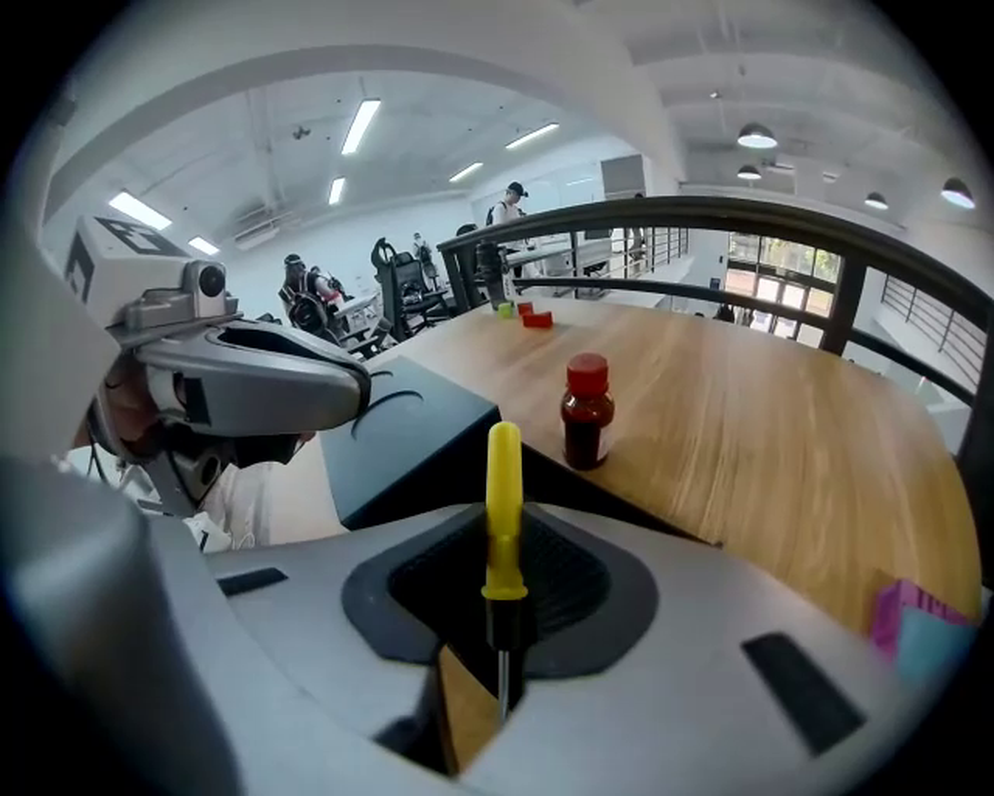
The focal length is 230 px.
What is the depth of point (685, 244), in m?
4.511
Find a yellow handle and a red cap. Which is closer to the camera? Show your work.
Yellow handle: at (505, 496), depth: about 11.1 cm
Red cap: at (587, 369), depth: about 15.9 cm
Depths: 11.1 < 15.9
Answer: yellow handle
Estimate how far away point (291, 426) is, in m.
0.080
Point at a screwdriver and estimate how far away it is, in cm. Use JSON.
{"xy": [505, 590], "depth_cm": 8.7}
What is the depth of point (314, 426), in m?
0.085
